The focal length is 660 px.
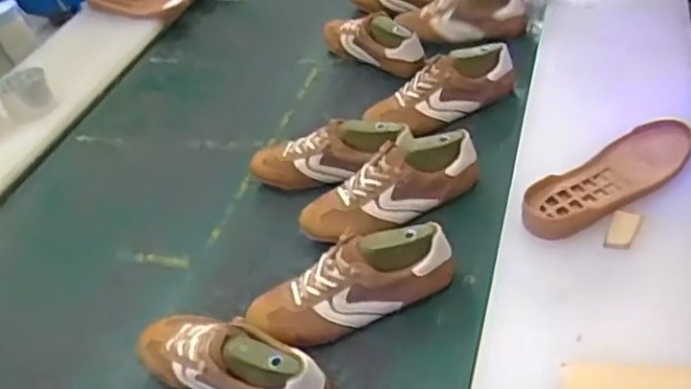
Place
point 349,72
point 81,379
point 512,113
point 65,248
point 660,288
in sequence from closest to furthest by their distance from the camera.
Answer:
point 660,288 < point 81,379 < point 512,113 < point 65,248 < point 349,72

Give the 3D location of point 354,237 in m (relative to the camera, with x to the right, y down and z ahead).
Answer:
(0.012, 0.052, 0.820)

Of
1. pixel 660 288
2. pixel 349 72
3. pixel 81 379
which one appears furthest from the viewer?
pixel 349 72

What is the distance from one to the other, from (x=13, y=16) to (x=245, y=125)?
0.909m

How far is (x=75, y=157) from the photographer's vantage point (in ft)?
4.079

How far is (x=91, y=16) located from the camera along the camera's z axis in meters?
1.543

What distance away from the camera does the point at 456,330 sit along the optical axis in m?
0.797

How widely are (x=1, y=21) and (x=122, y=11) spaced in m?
0.338

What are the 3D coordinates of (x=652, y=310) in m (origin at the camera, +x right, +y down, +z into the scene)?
(0.321, 0.122, 0.673)

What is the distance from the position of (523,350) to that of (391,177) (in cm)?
31.9

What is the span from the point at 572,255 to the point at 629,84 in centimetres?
60.6

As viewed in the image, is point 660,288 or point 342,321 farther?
point 342,321

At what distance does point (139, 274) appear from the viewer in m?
0.965

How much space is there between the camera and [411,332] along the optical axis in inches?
31.57

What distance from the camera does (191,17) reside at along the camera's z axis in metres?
1.622

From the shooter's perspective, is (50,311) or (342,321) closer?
(342,321)

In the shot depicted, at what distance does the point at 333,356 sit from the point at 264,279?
17.7 cm

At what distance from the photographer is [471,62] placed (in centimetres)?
104.5

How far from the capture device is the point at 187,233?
1203mm

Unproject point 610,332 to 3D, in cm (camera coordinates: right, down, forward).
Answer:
(27.4, 14.4, 67.0)

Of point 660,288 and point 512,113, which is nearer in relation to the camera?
point 660,288

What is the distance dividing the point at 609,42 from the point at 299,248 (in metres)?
0.705

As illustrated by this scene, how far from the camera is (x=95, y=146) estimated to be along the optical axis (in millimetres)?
1270
